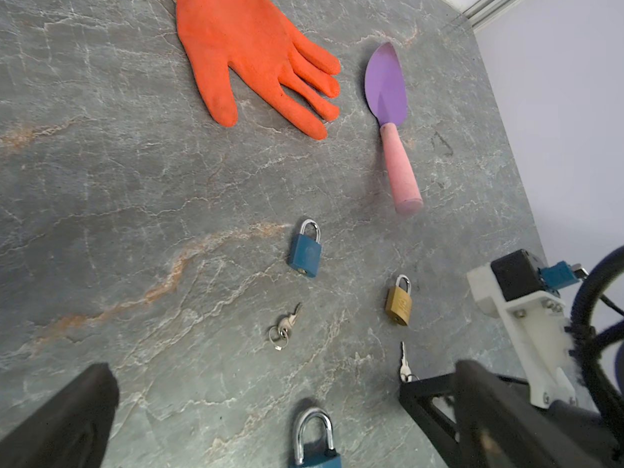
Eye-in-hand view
Looking at the image, the silver key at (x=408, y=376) is positioned relative to the pink handle in this vertical direction: down.
Vertical direction of the pink handle from the gold padlock in the frame: up
As viewed by the camera, the pink handle sits, relative to the gripper fingers, on the right.
In image coordinates, the gripper lies on the following side of the gold padlock: left.
Direction to move the gripper sideways, toward the silver key: right.
